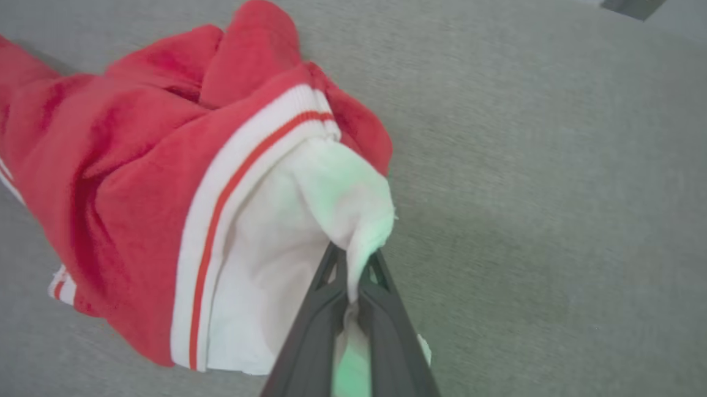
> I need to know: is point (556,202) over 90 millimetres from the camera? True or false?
True
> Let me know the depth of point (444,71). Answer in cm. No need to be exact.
Roughly 21 centimetres.
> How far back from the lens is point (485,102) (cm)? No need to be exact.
The camera is 20 centimetres from point (485,102).
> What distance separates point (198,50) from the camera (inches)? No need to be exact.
7 inches.
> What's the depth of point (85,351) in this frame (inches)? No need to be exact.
That's 7 inches.
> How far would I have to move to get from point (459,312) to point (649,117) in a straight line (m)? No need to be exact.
The distance is about 0.19 metres.
